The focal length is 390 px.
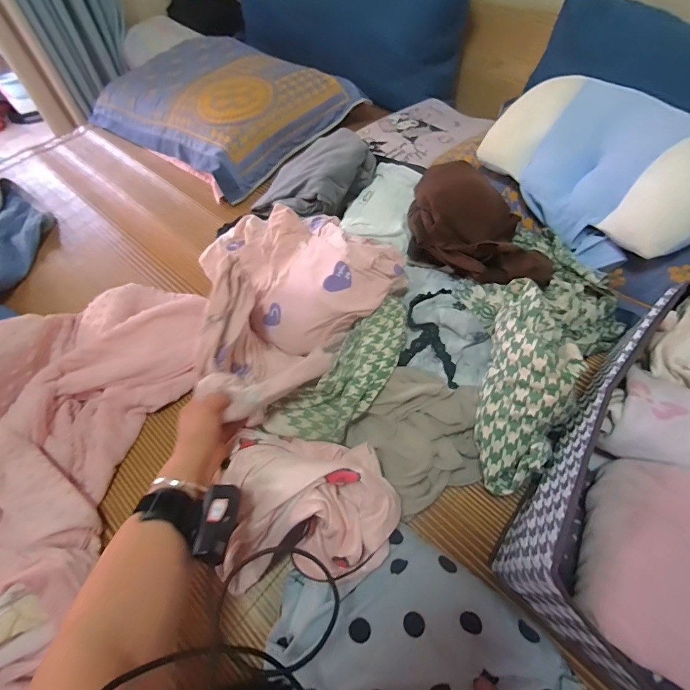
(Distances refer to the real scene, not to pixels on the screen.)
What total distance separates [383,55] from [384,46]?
1.9 centimetres

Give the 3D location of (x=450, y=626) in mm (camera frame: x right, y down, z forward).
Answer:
(114, 303, 414)

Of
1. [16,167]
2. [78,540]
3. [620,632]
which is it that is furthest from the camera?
[16,167]

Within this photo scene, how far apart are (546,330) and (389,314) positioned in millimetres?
214

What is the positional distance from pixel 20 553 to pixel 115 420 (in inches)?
7.27

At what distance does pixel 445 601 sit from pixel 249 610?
234 millimetres

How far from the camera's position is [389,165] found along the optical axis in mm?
749

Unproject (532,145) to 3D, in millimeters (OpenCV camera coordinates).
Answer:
(323, -346, 666)

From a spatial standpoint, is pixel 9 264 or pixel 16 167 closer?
pixel 9 264

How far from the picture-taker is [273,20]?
1.170 m

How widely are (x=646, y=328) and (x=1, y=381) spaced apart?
837mm

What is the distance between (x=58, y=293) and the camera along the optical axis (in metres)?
0.785

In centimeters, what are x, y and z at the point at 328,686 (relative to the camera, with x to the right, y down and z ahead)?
(-1.7, 34.8, 39.3)

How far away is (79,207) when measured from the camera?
93.0 cm

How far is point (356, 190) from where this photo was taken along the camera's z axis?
736mm

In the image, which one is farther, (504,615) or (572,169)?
(572,169)

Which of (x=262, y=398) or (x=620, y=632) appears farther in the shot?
(x=262, y=398)

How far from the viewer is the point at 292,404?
578 millimetres

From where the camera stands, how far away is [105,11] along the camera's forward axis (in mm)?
1365

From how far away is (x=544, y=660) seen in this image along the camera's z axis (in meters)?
0.395

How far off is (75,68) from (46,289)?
1.122 m

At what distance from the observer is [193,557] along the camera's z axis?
0.360 meters

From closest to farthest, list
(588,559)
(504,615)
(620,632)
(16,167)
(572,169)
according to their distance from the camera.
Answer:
1. (620,632)
2. (588,559)
3. (504,615)
4. (572,169)
5. (16,167)
